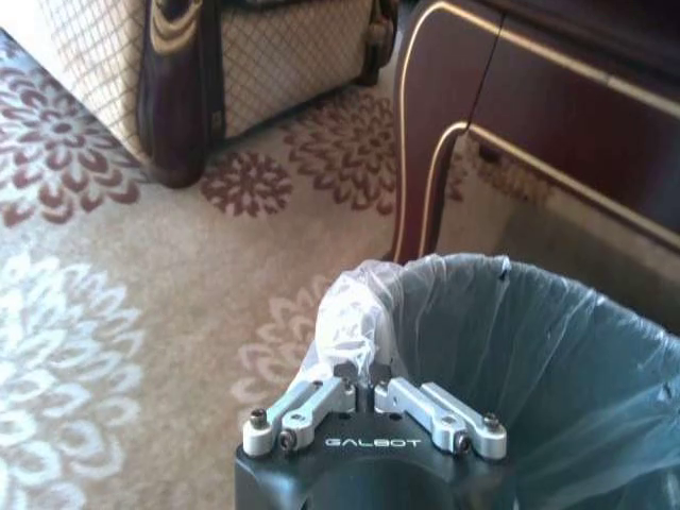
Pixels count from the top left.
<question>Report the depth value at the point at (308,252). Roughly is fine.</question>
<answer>About 0.73m.</answer>
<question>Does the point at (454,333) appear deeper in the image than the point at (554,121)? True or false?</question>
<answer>False.</answer>
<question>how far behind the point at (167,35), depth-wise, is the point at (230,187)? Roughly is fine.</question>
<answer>About 0.20m.</answer>
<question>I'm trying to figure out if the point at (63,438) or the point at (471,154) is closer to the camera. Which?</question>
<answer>The point at (63,438).</answer>
